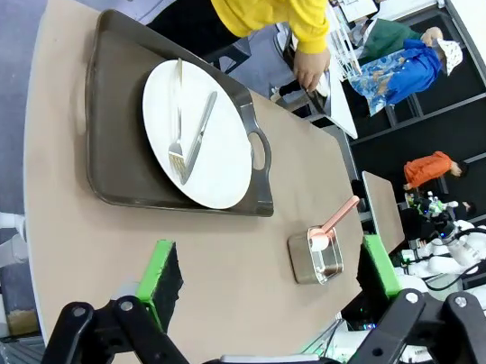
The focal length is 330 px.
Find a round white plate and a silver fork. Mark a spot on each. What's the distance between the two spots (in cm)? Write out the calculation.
Round white plate: at (217, 184), depth ≈ 51.9 cm
Silver fork: at (176, 152), depth ≈ 46.1 cm
Difference in the image plane ≈ 7.3 cm
Depth difference = 51.9 - 46.1 = 5.8 cm
Total distance = √(difference in the image plane² + depth difference²) = √(7.3² + 5.8²) = 9.3 cm
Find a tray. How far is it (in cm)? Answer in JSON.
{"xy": [125, 175], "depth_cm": 38.5}
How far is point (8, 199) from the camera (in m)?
0.902
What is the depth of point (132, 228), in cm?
37.0
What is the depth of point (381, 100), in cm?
216.3
